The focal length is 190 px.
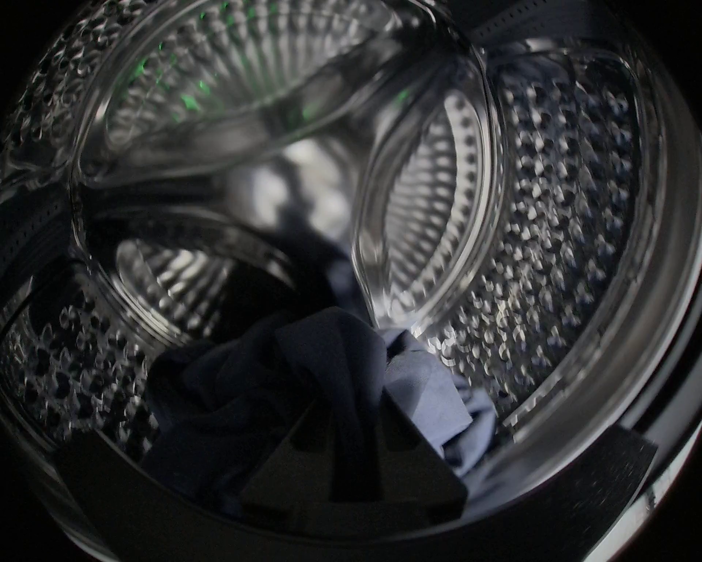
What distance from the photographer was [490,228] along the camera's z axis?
0.233m

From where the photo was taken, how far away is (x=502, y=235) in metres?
0.219

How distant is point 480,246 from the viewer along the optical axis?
24.3 centimetres

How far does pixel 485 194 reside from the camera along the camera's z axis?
0.220 m

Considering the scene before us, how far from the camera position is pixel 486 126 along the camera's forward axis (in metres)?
0.166

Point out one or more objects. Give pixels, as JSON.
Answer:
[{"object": "drum", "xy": [570, 219]}]
